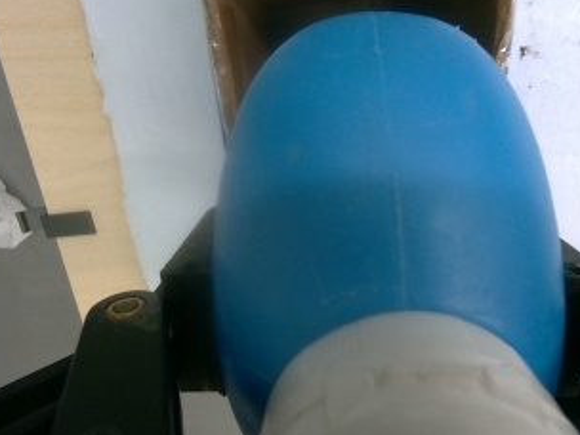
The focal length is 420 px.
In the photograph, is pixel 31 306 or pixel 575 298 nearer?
pixel 575 298

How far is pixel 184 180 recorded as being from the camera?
336 millimetres

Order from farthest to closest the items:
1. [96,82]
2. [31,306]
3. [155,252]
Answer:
[31,306]
[155,252]
[96,82]

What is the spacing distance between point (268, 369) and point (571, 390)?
5.9cm

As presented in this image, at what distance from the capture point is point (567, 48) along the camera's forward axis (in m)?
0.273

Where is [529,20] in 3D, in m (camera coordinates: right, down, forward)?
(0.164, -0.136, 0.270)

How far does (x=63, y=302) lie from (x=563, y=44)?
1.267m

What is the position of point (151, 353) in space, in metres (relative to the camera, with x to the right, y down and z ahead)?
(-0.021, 0.021, 0.064)

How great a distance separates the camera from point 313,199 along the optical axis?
6.8 cm

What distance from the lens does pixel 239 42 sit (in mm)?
166

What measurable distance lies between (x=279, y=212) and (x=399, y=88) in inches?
1.20

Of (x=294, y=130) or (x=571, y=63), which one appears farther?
(x=571, y=63)

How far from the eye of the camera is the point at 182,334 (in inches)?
3.23

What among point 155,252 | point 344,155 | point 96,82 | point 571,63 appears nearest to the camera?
point 344,155

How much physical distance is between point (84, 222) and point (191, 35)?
0.186 metres

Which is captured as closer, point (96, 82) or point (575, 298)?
point (575, 298)

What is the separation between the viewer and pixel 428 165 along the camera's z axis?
0.066 m

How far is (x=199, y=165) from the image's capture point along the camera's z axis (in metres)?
0.329

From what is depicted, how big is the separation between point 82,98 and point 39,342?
1.143 meters

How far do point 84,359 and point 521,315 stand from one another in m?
0.068

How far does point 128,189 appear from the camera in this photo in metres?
0.344

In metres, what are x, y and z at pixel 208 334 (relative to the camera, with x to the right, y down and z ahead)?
(-0.015, 0.023, 0.081)

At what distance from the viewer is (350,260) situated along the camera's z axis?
0.064m
